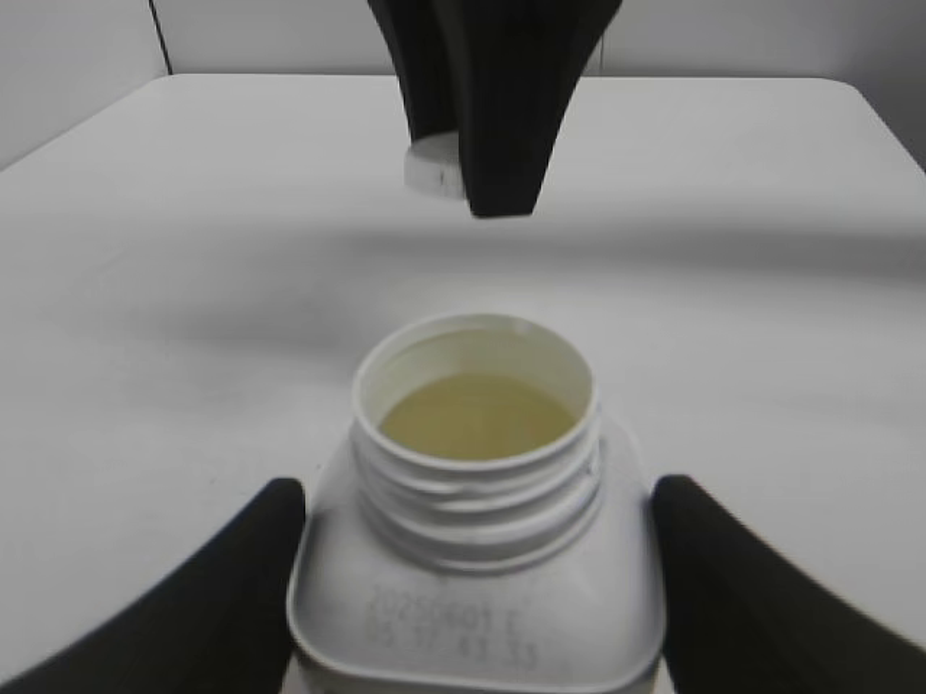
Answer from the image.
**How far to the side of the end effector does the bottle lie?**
left 3 mm

